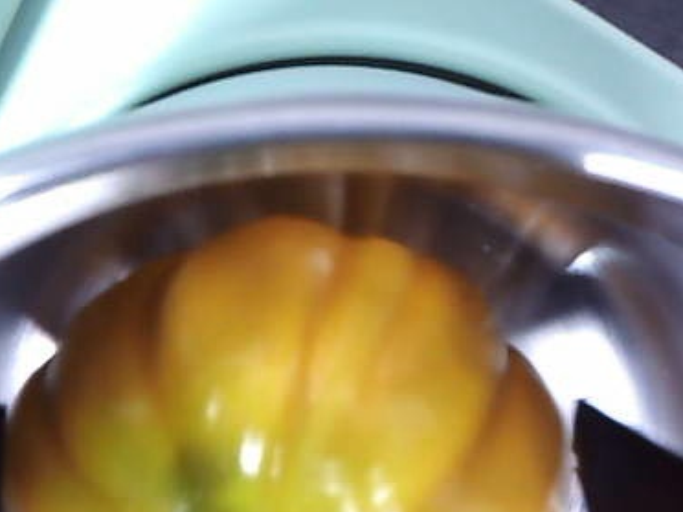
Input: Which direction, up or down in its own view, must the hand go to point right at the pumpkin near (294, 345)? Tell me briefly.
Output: Camera frame says up.
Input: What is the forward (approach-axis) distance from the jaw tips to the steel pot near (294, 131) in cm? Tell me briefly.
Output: Approximately 3.1 cm.
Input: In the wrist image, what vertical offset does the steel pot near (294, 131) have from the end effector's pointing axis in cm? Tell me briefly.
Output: Offset is 3.7 cm up.
